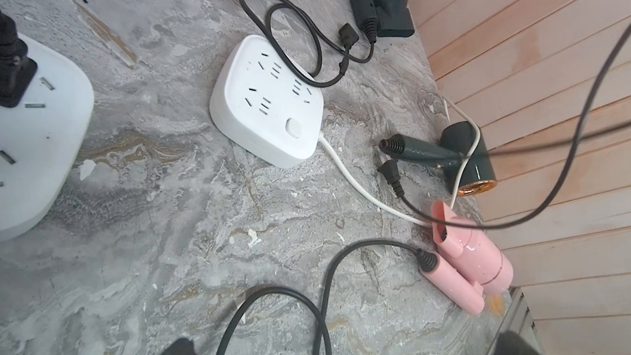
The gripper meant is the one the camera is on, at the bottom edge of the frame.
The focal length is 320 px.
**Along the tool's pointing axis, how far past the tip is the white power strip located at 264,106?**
The remaining forward travel before the fingers are even with the white power strip located at 264,106 is 196 mm.

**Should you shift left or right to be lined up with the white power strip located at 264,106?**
The white power strip located at 264,106 is positioned to the gripper's left.

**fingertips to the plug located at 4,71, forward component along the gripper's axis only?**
Measured along the approach axis, the fingertips are short of the plug located at 4,71 by 80 mm.

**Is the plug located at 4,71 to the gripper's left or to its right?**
To bring the tool in line with the plug located at 4,71, nudge it left.

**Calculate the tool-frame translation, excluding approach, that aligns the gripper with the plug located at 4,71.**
In the end effector's frame, pointing the fingers straight at the plug located at 4,71 calls for a shift of 150 mm left and 61 mm up.

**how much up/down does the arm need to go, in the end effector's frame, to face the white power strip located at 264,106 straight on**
To line the gripper up with the white power strip located at 264,106 in its own frame, it must move 12 mm up.

